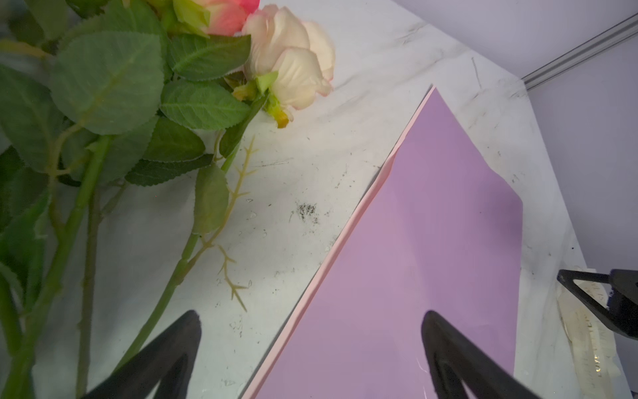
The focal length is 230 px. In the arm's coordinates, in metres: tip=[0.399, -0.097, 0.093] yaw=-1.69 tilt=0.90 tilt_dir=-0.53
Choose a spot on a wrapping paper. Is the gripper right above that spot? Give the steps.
Wrapping paper: at (431, 242)
Spot straight below the gripper: (262, 308)
Error right in the image ≈ 0.193 m
Error up in the image ≈ 0.055 m
Image right, in the arm's axes = (cos(yaw), sin(yaw)) = (cos(-1.69), sin(-1.69)) = (-0.119, -0.993)
Image up, in the arm's axes = (-sin(yaw), cos(yaw)) = (0.993, -0.119)
Move = error right × image right + error up × image up = 0.193 × (-0.119, -0.993) + 0.055 × (0.993, -0.119) = (0.032, -0.198) m
Target = tip + move = (0.399, -0.097) + (0.032, -0.198) = (0.431, -0.295) m
Distance to move = √(0.032² + (-0.198)²) = 0.201 m
Lined up (within 0.02 m)? 0.201 ≥ 0.02, so no
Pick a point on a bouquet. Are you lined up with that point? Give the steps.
Bouquet: at (103, 79)
Spot straight below the gripper: (262, 308)
Error right in the image ≈ -0.102 m
Error up in the image ≈ 0.111 m
Image right, in the arm's axes = (cos(yaw), sin(yaw)) = (cos(-1.69), sin(-1.69)) = (-0.119, -0.993)
Image up, in the arm's axes = (-sin(yaw), cos(yaw)) = (0.993, -0.119)
Move = error right × image right + error up × image up = -0.102 × (-0.119, -0.993) + 0.111 × (0.993, -0.119) = (0.122, 0.088) m
Target = tip + move = (0.399, -0.097) + (0.122, 0.088) = (0.521, -0.009) m
Distance to move = √(0.122² + 0.088²) = 0.150 m
Lined up (within 0.02 m)? 0.150 ≥ 0.02, so no
